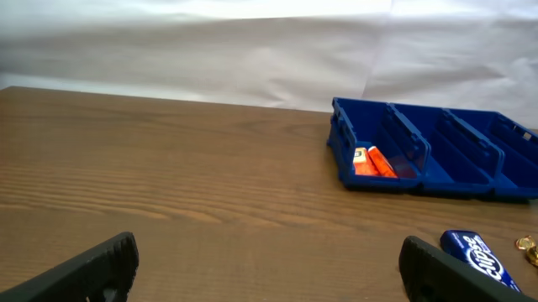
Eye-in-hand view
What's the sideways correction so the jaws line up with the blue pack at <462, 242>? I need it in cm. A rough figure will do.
Right by 21 cm.
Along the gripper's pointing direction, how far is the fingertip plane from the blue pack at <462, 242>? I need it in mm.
159 mm.
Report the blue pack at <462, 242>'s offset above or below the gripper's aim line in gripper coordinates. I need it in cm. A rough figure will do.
Down by 14 cm.
